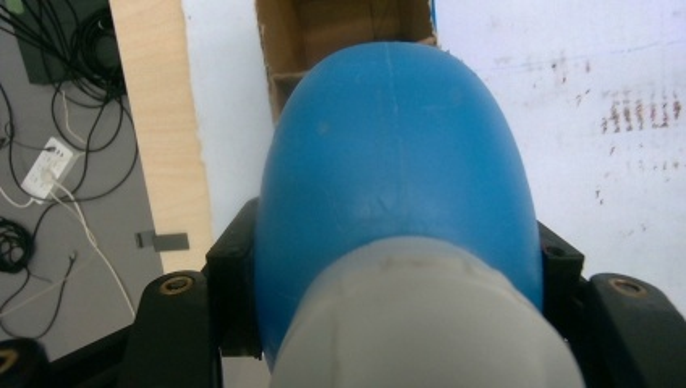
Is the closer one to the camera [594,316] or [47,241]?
[594,316]

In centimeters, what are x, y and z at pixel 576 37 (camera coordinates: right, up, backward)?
(22.4, 15.1, -33.5)

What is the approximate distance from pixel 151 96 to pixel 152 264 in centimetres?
91.3

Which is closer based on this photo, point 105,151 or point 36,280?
point 105,151

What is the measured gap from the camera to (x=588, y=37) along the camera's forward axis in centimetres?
33.4

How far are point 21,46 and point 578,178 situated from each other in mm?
1404

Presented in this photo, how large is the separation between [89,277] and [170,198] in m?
1.03

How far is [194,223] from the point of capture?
419 millimetres

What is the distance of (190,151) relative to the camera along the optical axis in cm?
40.3

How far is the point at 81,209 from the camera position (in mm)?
1131

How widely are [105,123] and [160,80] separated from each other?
85.8 cm

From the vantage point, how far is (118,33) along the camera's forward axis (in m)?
0.39

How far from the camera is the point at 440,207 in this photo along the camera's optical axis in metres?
0.07

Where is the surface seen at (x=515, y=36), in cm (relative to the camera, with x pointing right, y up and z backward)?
(16.7, 15.4, -33.9)

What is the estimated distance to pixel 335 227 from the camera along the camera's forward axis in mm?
68

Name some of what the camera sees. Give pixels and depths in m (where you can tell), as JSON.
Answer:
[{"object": "box", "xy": [340, 31], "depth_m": 0.345}, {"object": "white cap", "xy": [421, 322]}]

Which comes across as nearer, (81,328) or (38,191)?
(38,191)

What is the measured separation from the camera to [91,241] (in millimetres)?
1149
